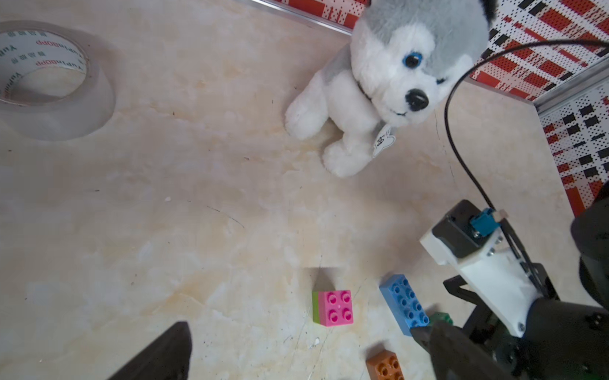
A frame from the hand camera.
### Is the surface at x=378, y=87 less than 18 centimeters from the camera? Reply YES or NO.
NO.

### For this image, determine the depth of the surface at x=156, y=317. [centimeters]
23.7

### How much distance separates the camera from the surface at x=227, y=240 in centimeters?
27.8

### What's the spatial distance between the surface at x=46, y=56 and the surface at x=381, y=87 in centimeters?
34.2

